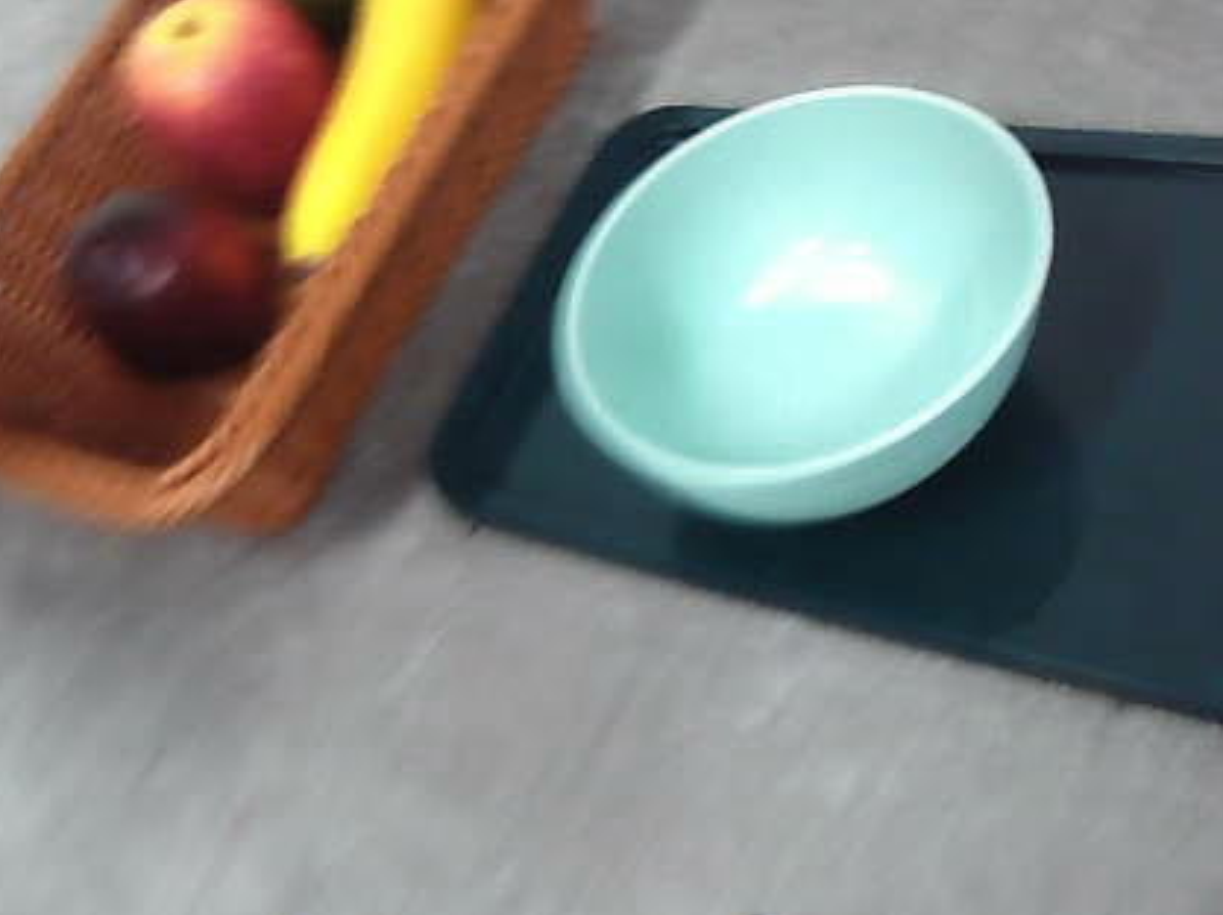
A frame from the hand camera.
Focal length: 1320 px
Any idea how wide the bowl is, in cm? Round it. Number only.
Answer:
12
Which lies at a shorter distance from the camera: the bowl or the dark tray?
Answer:
dark tray
